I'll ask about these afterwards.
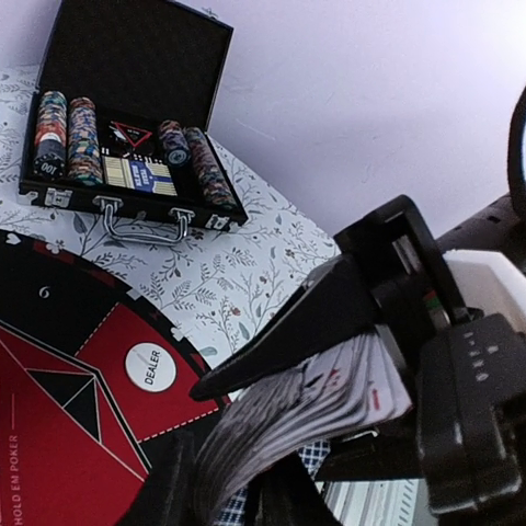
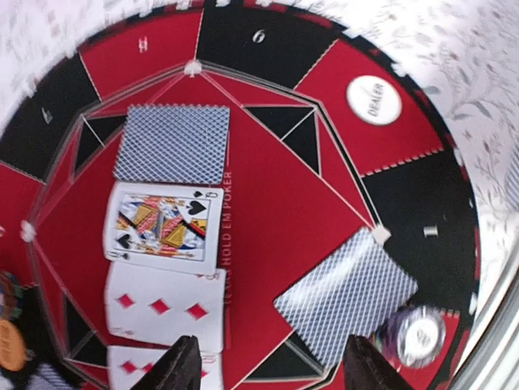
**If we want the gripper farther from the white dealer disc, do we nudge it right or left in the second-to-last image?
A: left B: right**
B: right

